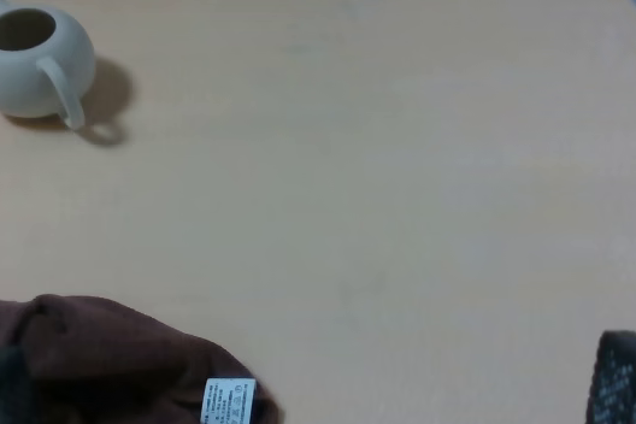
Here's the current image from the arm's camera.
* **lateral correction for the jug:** Left.
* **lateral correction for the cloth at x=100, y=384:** Left.
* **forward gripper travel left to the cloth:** 0.210 m.
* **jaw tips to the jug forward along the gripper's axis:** 0.401 m.
